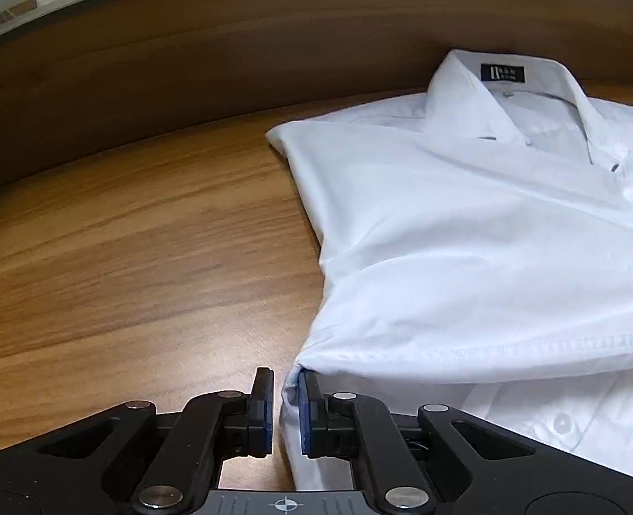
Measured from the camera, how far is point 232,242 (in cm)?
26.8

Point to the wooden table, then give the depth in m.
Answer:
(94,277), 0.250 m

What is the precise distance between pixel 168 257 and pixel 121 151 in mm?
150

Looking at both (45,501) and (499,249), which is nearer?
(45,501)

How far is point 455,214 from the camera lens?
0.227 m

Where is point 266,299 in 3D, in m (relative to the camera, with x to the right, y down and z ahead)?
(-0.028, 0.024, 0.238)

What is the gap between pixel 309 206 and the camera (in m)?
0.267

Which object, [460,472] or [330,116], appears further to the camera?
[330,116]

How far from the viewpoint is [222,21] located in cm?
30.7

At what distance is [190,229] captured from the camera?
0.909ft

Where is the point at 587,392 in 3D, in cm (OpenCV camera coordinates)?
(14.5, 7.0, 17.9)

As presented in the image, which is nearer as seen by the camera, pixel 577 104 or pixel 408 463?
pixel 408 463

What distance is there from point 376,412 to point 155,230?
8.87 inches

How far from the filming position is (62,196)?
1.007 feet

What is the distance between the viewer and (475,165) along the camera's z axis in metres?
0.280

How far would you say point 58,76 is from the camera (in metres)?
0.288

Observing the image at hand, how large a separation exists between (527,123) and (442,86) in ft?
0.307

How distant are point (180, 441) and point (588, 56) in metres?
0.596

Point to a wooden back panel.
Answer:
[178, 53]

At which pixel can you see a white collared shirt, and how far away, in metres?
(487, 243), 0.220 metres
